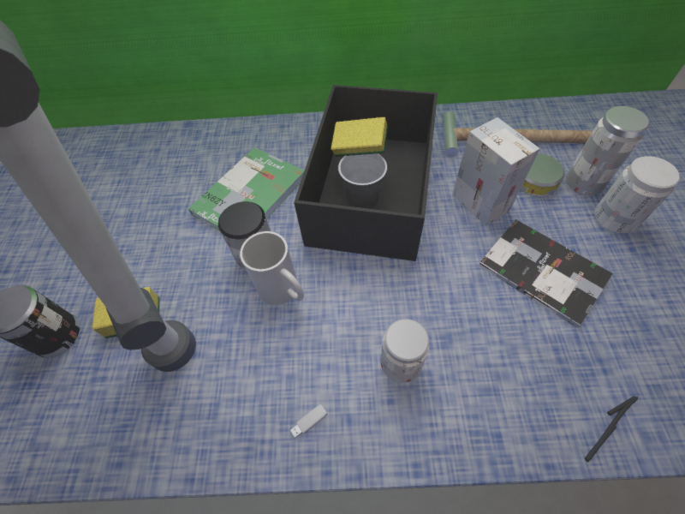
1. Looking at this photo, what's the depth of the book at pixel (x=249, y=184) (mm)?
771 millimeters
2. Which object lies further away from the lens, the surface at (x=562, y=283) or the surface at (x=467, y=87)?
the surface at (x=467, y=87)
3. distance camera the can at pixel (x=36, y=322)
Answer in mm.
553 millimeters
4. For this image, determine the depth of the box at pixel (x=493, y=170). Answer in mm.
624 millimeters
5. What's the z-distance of the surface at (x=28, y=328) from the camera (mm)?
547 millimeters
6. Which is the far one, the surface at (x=306, y=230) or the surface at (x=470, y=69)?
the surface at (x=470, y=69)
